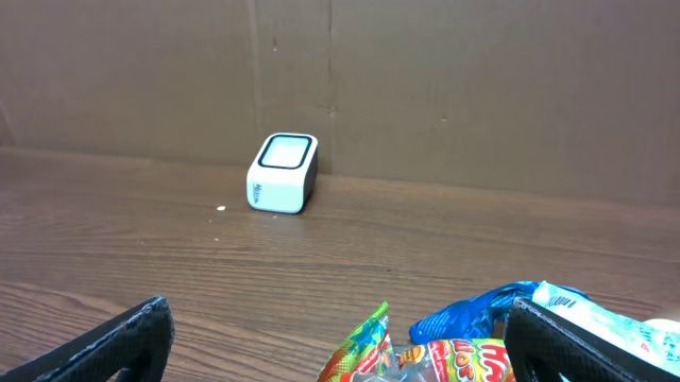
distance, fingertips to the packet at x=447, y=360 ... 19.3 cm
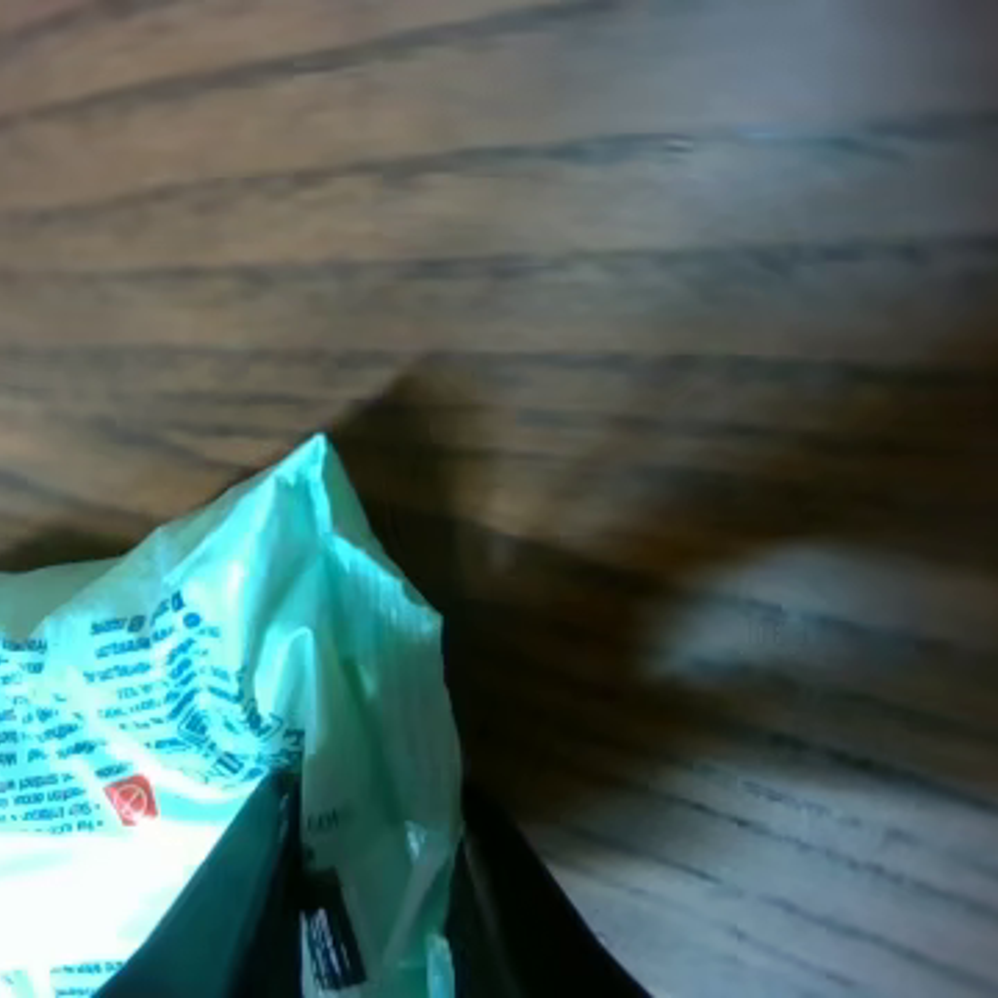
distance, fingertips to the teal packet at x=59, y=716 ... 3.7 cm
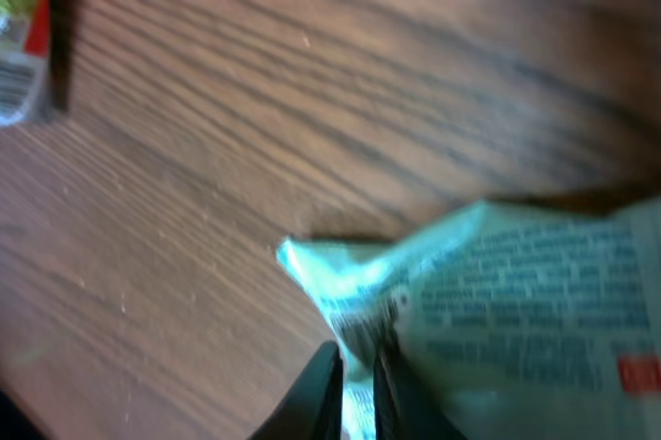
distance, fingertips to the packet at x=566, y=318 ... 4.7 cm
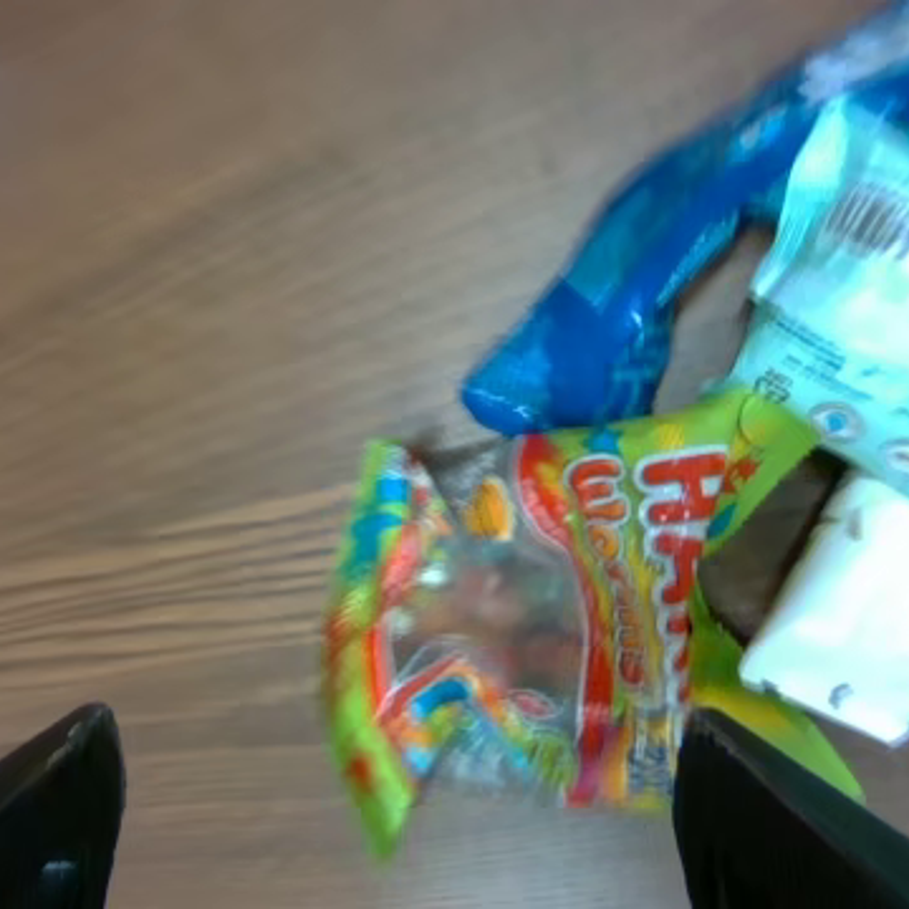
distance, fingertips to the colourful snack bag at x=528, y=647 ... 16.7 cm
